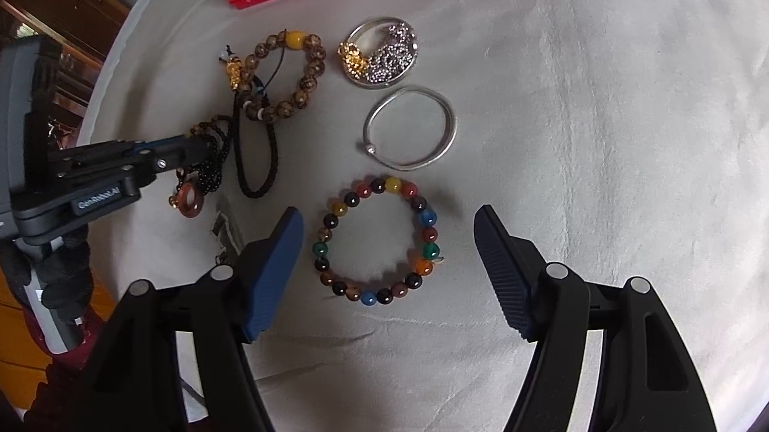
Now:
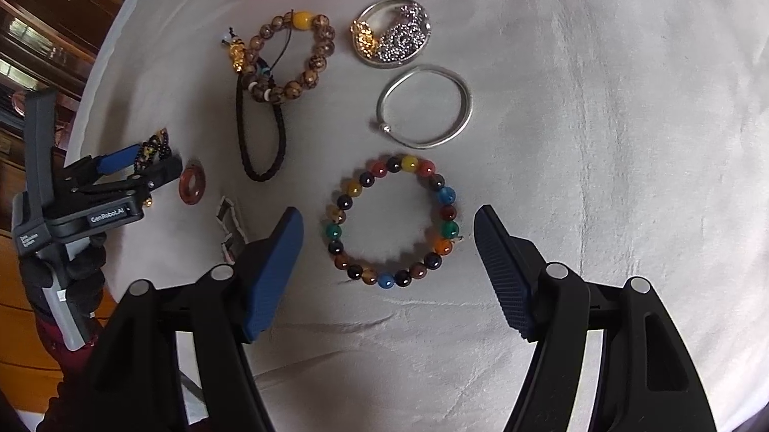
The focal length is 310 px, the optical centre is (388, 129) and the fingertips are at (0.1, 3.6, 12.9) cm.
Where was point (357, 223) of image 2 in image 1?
[342, 242]
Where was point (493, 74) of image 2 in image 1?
[478, 96]
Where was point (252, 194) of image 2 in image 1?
[246, 210]
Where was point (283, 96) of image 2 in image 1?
[275, 116]
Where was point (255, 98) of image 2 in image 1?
[249, 117]
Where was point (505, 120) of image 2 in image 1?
[488, 143]
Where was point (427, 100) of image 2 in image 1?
[411, 122]
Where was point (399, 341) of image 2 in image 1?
[380, 357]
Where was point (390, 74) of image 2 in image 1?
[377, 95]
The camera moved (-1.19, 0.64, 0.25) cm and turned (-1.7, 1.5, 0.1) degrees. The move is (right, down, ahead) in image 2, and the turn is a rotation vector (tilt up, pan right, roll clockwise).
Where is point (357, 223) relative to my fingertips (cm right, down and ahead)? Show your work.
Match in image 1: (342, 242)
Lens distortion: small
Corrected for the turn = (342, 242) rotated by (1.7, -1.5, -0.1) degrees = (334, 232)
Shift in x = 334 − 357 = -23 px
Pixels from centre = 334 − 388 = -54 px
Depth = (focal length × move right − pixels from centre × move ahead) ÷ shift = (310 × (-1.19) − (-54) × 0.25) ÷ (-23) = (-368.9 − (-13.5)) ÷ (-23) = -355.4 ÷ (-23) = 15.5 cm
Right of the camera ≈ -1.6 cm
Down from the camera ≈ 4.9 cm
Offset = (right, down, depth) − fingertips = (-1.6, 4.9, 15.5) − (0.1, 3.6, 12.9) = (-1.7, 1.3, 2.6) cm
Is that point where the fingertips would close? no
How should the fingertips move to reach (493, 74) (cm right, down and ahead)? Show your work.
Match in image 1: (478, 96)
Lens distortion: too large to triangulate
Depth by eye ≈ 14.8 cm
Right of the camera ≈ 5.3 cm
Down from the camera ≈ -2.7 cm
Offset = (right, down, depth) − fingertips = (5.3, -2.7, 14.8) − (0.1, 3.6, 12.9) = (5.2, -6.3, 1.9) cm
Is that point where the fingertips would close? no
